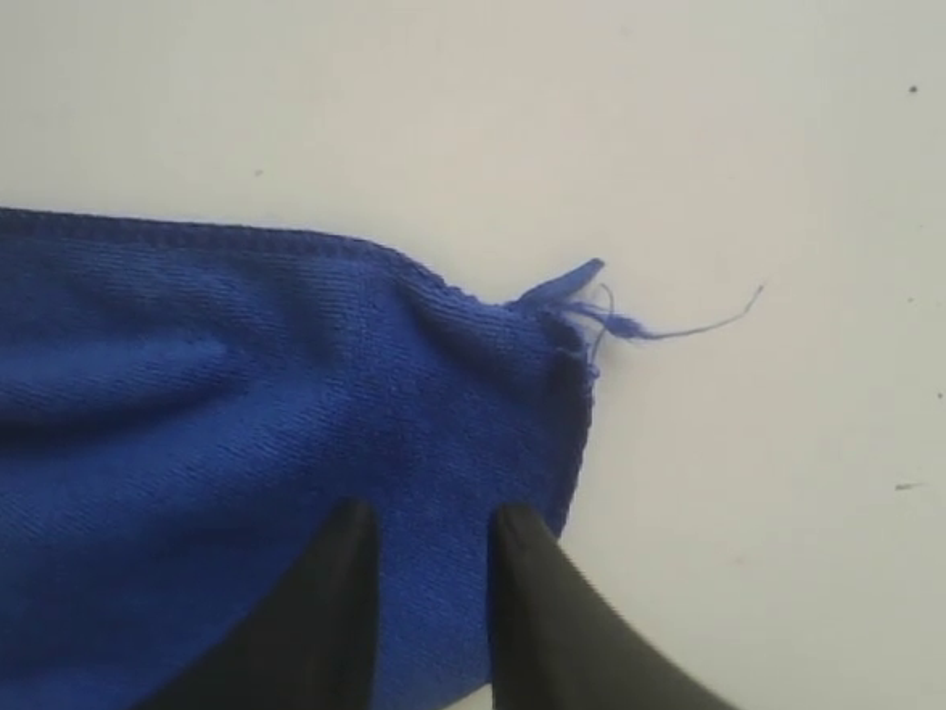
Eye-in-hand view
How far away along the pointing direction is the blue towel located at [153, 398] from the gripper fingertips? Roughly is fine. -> 3 in
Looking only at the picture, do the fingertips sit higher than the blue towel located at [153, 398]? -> No
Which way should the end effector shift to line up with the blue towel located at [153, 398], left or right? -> Left
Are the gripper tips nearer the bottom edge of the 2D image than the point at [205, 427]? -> Yes
